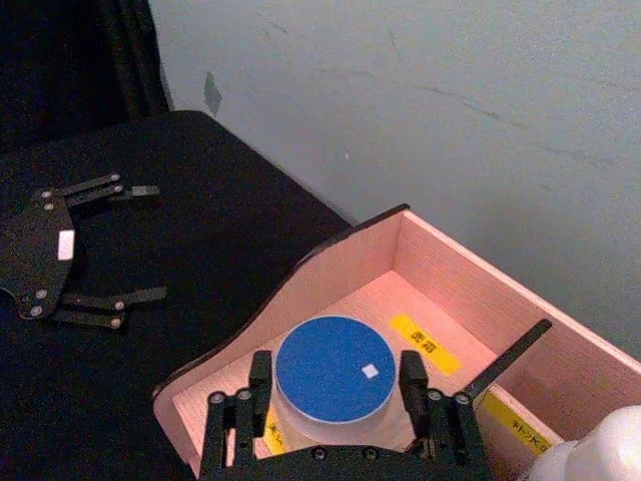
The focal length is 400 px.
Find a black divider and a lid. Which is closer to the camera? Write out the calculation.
Black divider: pixel (506, 356), depth ≈ 18.5 cm
Lid: pixel (335, 365), depth ≈ 15.3 cm
Depths: 15.3 < 18.5
Closer to the camera: lid
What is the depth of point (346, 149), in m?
0.43
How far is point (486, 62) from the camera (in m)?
0.27
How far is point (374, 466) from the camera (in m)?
0.10
